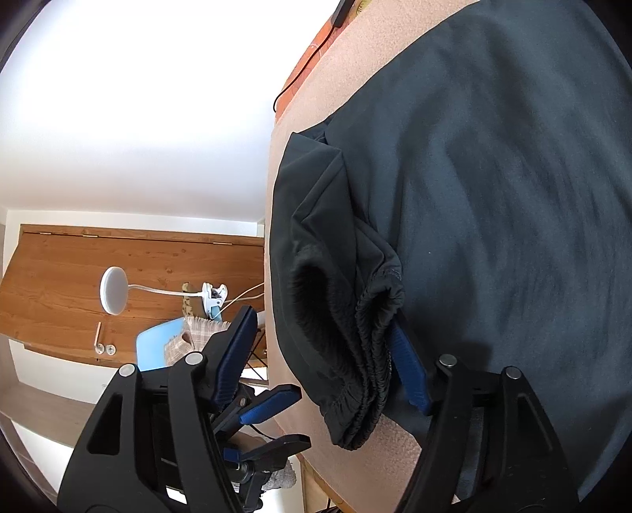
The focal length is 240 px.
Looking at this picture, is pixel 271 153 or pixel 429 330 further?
pixel 271 153

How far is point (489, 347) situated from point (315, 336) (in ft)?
0.266

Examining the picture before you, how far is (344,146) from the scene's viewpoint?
170 mm

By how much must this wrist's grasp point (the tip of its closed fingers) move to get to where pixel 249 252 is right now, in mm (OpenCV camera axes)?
(-453, -22, 1451)

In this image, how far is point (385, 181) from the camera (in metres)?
0.134

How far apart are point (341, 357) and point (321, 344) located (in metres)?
0.013

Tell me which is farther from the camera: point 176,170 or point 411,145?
point 176,170

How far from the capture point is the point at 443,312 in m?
0.105

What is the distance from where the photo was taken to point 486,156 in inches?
3.20

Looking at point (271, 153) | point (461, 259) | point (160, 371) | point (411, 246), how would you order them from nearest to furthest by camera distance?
1. point (160, 371)
2. point (461, 259)
3. point (411, 246)
4. point (271, 153)

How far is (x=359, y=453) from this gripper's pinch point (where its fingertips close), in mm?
139

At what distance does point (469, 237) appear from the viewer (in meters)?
0.093

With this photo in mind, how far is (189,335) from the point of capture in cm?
58.0

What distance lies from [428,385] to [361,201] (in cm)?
11.5

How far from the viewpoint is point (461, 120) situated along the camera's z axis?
0.088 metres

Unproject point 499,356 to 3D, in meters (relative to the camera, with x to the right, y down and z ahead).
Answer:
(0.076, 0.044, 0.074)

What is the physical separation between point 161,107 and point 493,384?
0.633 metres

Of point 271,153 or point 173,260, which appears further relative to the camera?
point 173,260

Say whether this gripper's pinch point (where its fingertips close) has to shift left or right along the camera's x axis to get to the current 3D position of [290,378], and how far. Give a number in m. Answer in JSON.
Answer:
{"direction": "left", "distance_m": 0.034}

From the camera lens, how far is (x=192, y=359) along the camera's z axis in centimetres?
7.0

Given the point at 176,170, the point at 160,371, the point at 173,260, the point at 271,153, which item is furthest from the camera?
the point at 173,260

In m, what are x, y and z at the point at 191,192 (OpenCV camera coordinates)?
(-0.551, -0.252, 0.946)

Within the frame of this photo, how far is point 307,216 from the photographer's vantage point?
0.128 meters

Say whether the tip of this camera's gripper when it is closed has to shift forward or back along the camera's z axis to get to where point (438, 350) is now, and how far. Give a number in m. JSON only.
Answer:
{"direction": "back", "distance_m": 0.026}

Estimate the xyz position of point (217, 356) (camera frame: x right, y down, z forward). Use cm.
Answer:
(-3.5, 3.8, 7.6)

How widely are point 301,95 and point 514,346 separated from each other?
348mm

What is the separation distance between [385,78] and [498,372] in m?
0.180
